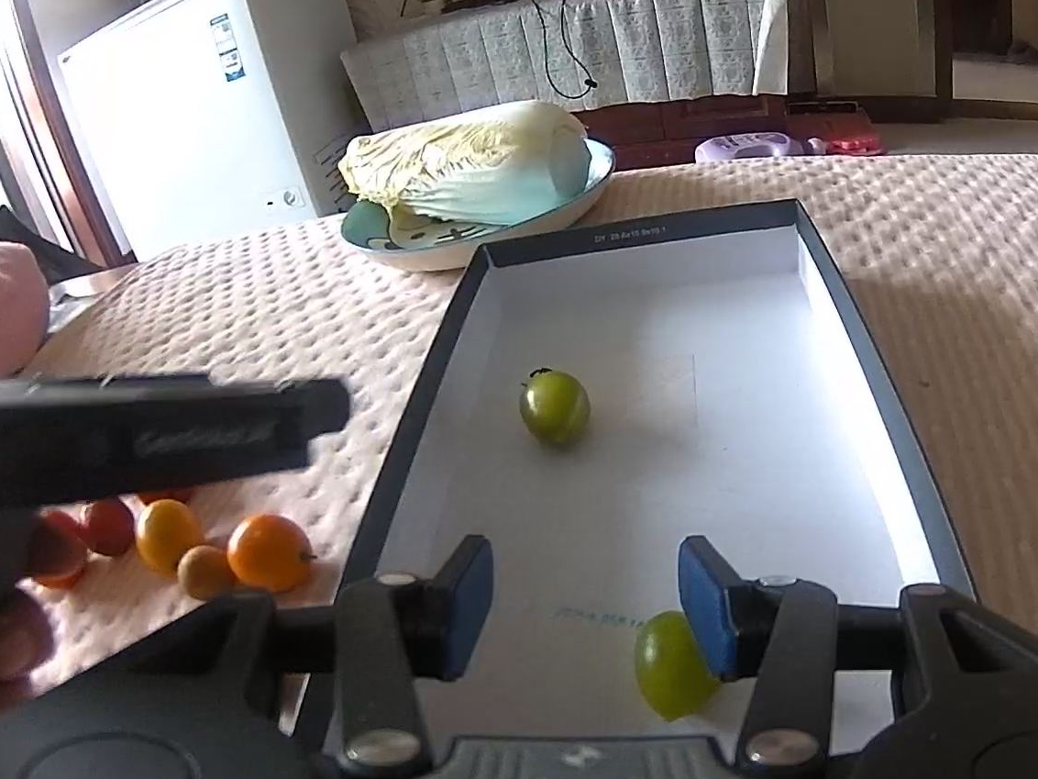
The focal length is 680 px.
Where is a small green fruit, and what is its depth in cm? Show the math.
Position in the image: (556, 403)
Endpoints: (545, 443), (563, 372)
Span in pixels = √((563 - 545)² + (443 - 372)²) = 73 px
True span ≈ 2.9 cm
Distance from the camera = focal length · true span / span in pixels = 680 · 2.9 / 73 = 27.0 cm
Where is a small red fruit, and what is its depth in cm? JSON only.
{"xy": [107, 523], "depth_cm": 26.6}
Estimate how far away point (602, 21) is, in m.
1.54
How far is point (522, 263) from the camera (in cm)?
36.4
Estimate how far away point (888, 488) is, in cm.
21.3
